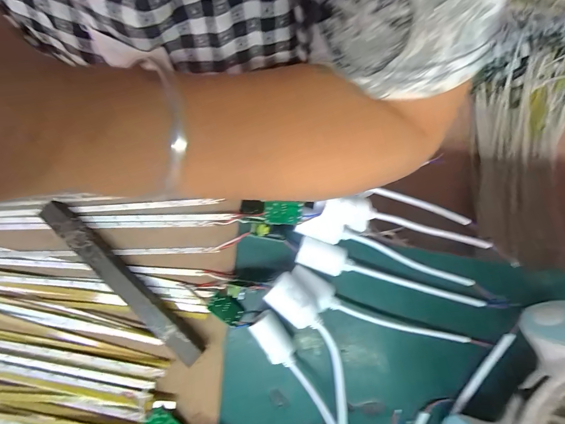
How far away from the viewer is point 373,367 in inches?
11.76

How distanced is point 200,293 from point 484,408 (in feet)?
0.983

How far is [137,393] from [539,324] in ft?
1.225

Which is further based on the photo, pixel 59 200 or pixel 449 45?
pixel 59 200

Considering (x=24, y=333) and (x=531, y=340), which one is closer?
(x=531, y=340)

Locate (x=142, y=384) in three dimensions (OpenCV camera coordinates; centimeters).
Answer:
(-13.6, 16.8, 26.8)

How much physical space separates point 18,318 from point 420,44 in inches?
15.99

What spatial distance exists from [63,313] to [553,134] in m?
1.408

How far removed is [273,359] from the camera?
0.263m

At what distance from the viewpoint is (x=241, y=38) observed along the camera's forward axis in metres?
0.174

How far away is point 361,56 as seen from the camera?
0.452 ft

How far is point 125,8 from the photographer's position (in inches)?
5.93

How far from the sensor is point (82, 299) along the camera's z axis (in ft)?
0.926

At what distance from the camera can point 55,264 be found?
28.2cm

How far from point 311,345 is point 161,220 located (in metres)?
0.200

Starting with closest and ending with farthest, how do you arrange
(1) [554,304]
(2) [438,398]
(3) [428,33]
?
1. (3) [428,33]
2. (1) [554,304]
3. (2) [438,398]

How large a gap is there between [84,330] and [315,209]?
0.263m

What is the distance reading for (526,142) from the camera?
38.13 inches

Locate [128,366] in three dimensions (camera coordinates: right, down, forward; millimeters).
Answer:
(-152, 153, 273)

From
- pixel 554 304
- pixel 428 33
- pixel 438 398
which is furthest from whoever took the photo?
pixel 438 398

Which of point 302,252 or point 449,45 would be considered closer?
point 449,45

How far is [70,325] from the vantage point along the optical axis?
28.0 centimetres

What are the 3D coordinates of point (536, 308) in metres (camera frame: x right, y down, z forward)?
(0.233, 0.088, 0.252)
